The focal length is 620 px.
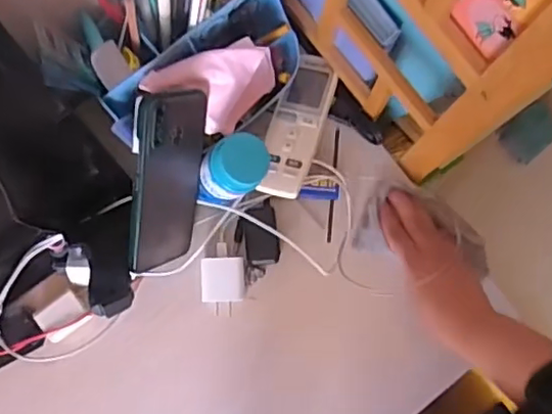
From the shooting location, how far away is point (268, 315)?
1.980ft

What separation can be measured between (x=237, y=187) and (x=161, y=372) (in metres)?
0.198

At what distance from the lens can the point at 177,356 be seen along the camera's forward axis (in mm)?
592

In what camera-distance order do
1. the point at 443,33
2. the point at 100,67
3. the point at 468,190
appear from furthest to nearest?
1. the point at 468,190
2. the point at 100,67
3. the point at 443,33

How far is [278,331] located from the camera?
60.1 centimetres

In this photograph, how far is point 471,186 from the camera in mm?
1519

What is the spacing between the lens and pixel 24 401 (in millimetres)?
580

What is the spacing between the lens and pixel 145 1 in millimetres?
557

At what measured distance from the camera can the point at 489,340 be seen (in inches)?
19.32

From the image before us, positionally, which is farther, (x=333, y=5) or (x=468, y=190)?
(x=468, y=190)

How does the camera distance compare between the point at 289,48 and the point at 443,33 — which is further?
the point at 289,48

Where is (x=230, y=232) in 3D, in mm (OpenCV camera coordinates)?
(-45, 26, 611)

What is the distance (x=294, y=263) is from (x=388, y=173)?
0.438 feet

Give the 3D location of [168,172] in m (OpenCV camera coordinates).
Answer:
(-0.094, -0.029, 0.547)

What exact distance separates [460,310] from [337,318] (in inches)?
4.95

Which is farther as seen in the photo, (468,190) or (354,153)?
(468,190)

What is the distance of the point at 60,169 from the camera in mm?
572

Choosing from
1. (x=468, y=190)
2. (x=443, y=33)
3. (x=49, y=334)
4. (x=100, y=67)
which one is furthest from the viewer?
(x=468, y=190)

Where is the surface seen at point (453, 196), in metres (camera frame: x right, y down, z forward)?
(0.443, -0.023, 1.534)

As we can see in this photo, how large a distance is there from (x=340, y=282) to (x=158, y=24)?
29.2 centimetres

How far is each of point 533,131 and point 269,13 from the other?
3.134ft

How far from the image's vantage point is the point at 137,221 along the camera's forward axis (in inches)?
21.10
